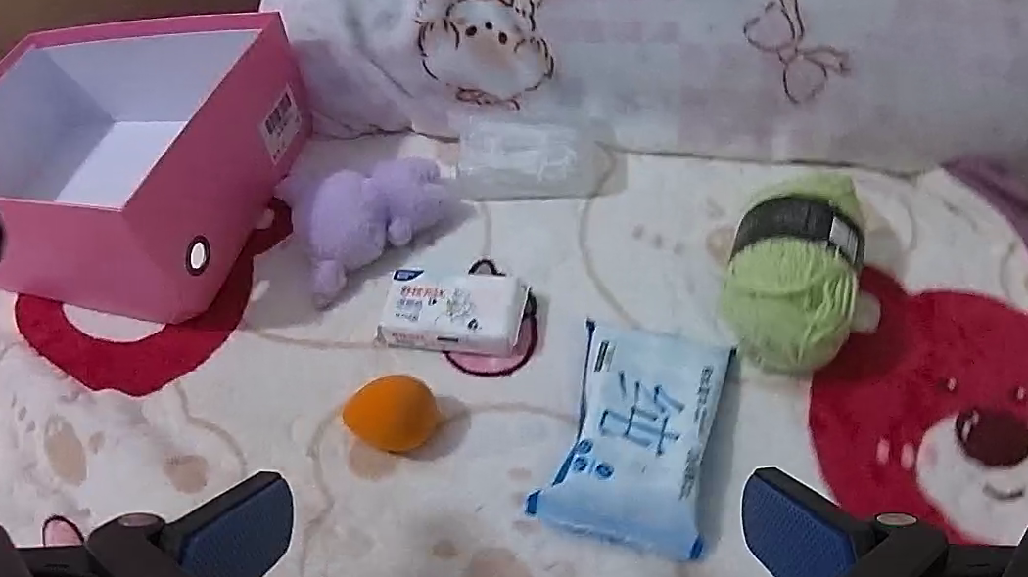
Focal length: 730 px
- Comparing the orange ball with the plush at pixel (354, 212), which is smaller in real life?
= orange ball
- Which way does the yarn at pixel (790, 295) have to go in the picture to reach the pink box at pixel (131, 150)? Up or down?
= up
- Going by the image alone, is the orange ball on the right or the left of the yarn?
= left
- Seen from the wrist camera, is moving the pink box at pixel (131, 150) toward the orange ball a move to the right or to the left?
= right
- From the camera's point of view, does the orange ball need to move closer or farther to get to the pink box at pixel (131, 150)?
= farther
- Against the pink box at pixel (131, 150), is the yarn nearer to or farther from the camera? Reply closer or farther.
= closer
